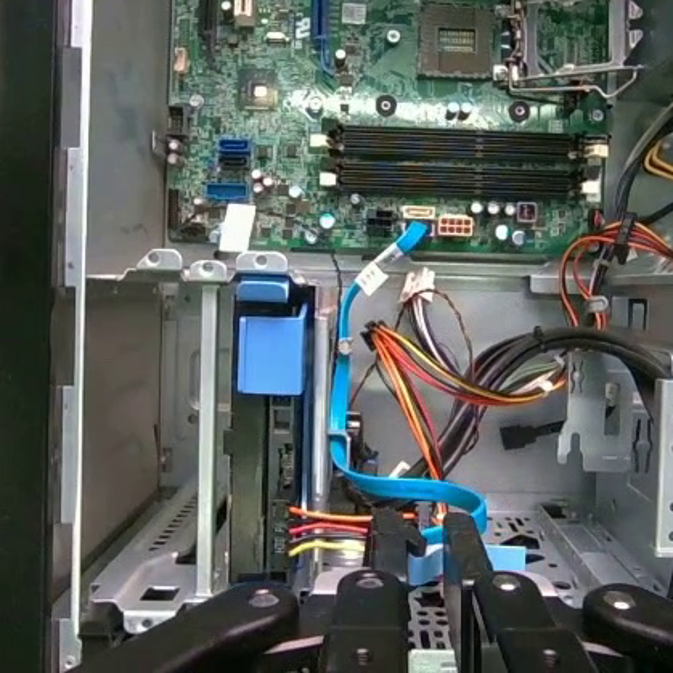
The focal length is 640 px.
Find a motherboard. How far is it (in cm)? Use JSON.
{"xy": [389, 63], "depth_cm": 35.9}
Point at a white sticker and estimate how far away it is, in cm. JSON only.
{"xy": [235, 232], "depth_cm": 29.6}
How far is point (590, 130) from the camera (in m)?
0.360
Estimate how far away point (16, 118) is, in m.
0.197
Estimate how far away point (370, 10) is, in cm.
35.8
